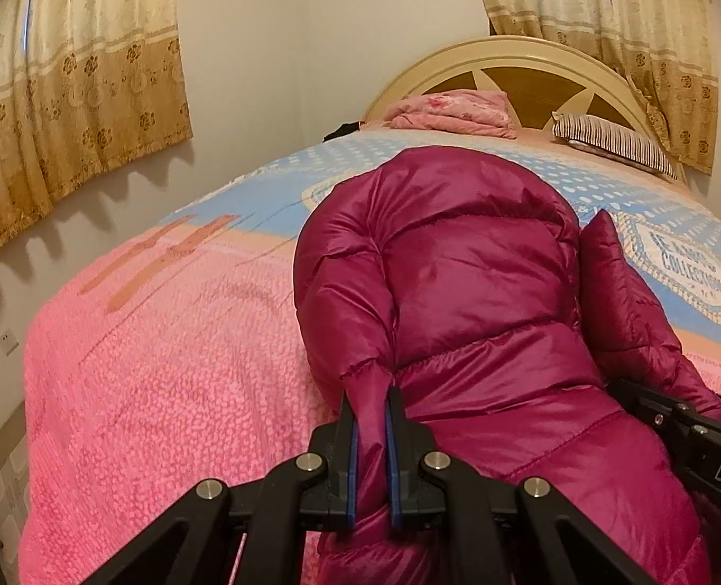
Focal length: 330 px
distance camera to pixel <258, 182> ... 70.8 centimeters
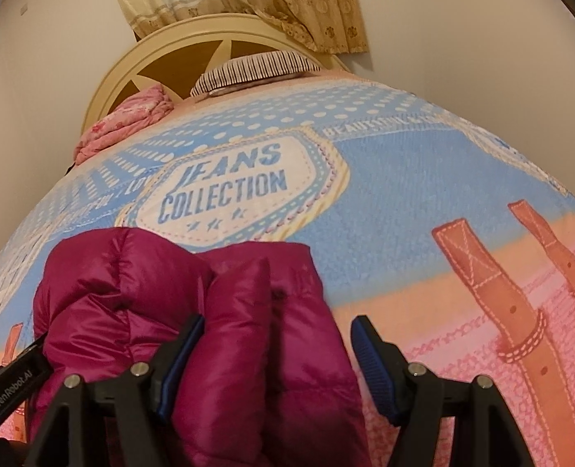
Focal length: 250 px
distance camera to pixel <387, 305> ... 16.2 centimeters
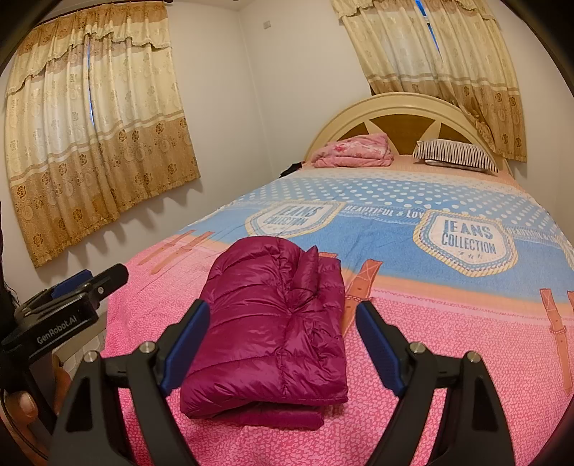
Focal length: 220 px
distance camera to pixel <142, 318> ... 41.5 centimeters
